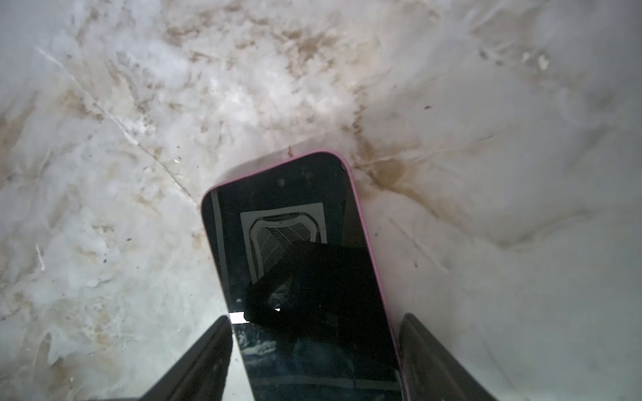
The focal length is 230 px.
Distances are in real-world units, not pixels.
pixel 166,18 / pixel 248,215 distance: 0.101 meters.
Euclidean pixel 581,88–pixel 245,63: 0.130 meters.
sensor-to-pixel 206,194 distance: 0.110 meters.
pixel 326,369 distance to camera: 0.101 meters.
